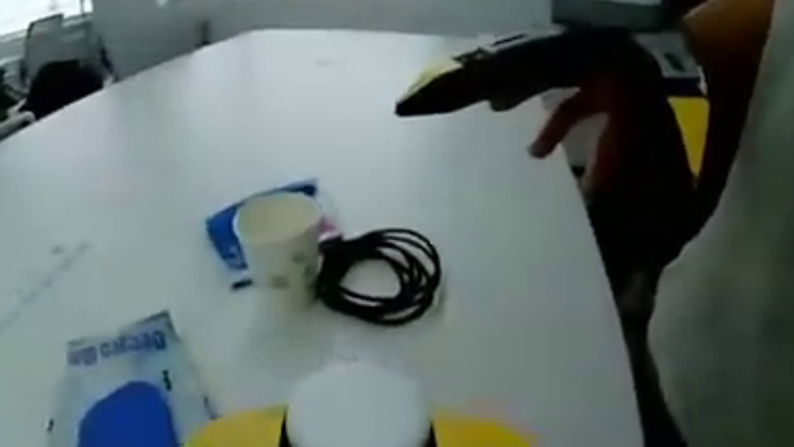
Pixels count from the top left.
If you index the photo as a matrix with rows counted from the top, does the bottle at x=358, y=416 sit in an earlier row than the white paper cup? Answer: no
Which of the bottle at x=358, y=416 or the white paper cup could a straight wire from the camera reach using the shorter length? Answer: the bottle
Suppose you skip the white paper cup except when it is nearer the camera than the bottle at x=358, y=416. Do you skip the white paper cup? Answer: yes
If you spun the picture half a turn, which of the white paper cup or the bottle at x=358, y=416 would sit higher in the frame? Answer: the bottle
